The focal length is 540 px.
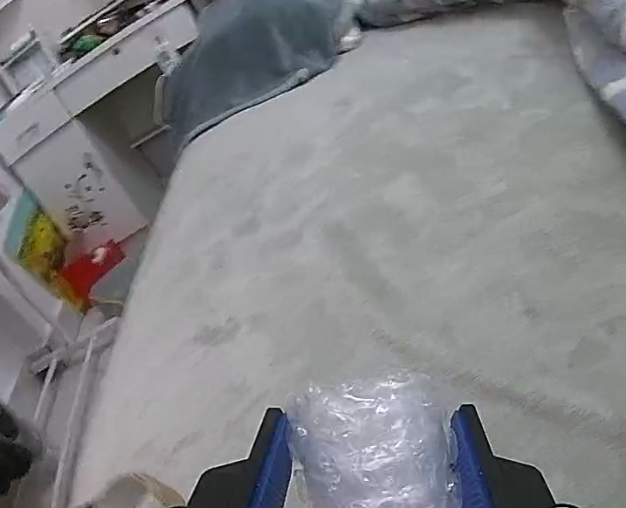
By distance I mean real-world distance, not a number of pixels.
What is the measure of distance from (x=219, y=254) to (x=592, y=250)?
0.342 meters

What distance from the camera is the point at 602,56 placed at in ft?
1.338

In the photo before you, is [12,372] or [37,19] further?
[37,19]

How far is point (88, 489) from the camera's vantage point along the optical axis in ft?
1.169

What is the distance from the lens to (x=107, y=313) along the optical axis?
143.5 cm

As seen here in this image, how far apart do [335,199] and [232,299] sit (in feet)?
0.435

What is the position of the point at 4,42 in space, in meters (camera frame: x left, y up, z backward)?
(1.126, 0.764, -1.595)

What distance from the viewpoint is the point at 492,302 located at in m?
0.304

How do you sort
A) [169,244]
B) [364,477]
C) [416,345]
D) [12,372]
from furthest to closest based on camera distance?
[12,372], [169,244], [416,345], [364,477]

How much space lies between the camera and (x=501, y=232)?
349 mm

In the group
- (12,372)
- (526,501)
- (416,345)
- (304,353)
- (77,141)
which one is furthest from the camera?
(77,141)

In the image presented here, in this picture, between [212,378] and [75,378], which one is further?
[75,378]

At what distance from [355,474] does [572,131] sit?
1.281 feet

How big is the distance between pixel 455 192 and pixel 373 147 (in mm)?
153

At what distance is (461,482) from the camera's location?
9.7 cm

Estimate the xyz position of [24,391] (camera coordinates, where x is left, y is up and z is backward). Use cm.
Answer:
(83.0, -37.5, -133.5)

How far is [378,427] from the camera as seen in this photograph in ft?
0.364

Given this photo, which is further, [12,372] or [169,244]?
[12,372]

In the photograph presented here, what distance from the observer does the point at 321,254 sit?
0.431 metres

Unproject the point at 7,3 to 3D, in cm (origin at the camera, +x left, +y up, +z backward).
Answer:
(109.9, 88.6, -152.1)

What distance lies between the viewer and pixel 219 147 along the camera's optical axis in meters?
0.784

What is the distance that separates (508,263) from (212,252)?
0.304 metres

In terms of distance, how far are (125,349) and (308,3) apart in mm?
724
